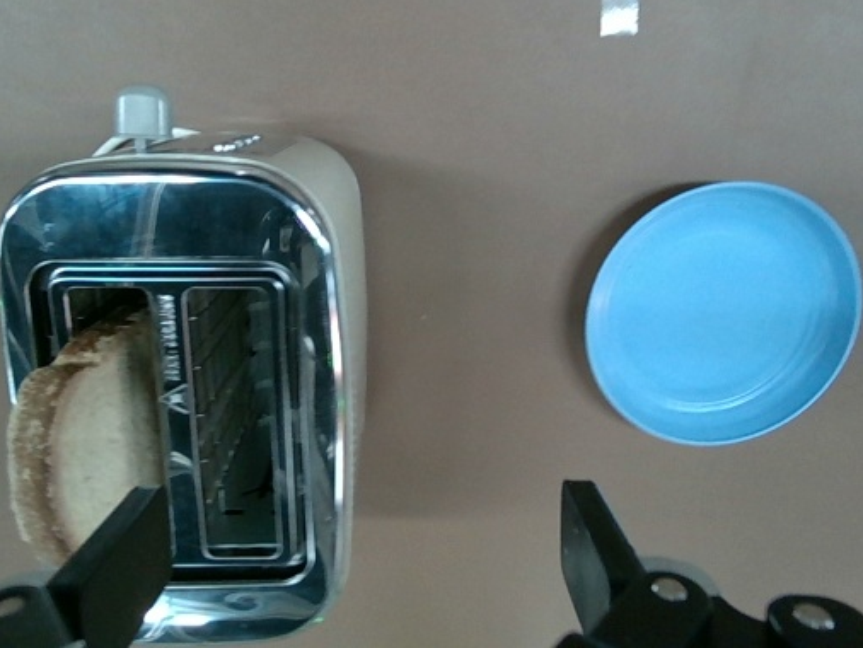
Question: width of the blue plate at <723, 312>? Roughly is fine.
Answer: 0.20m

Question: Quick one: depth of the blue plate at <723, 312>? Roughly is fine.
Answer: 0.49m

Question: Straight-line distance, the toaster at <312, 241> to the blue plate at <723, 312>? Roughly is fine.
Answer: 0.34m

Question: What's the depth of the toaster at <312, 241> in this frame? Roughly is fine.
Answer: 0.29m

